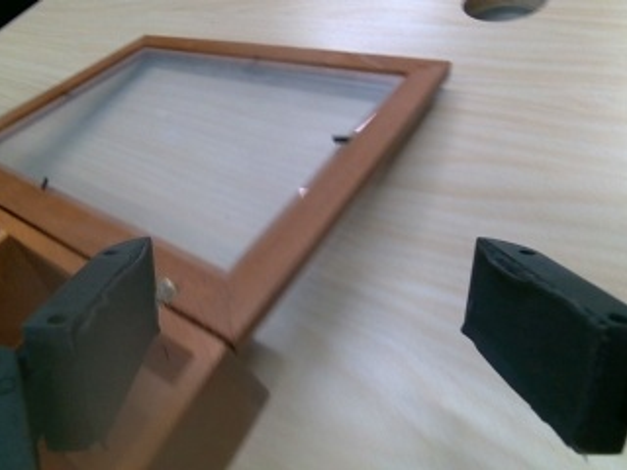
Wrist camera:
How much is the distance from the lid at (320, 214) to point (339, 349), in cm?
5.5
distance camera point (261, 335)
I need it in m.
0.183
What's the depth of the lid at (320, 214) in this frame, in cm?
17.8
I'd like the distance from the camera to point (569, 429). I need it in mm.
73
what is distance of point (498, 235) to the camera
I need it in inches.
7.4
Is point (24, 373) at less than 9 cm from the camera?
Yes
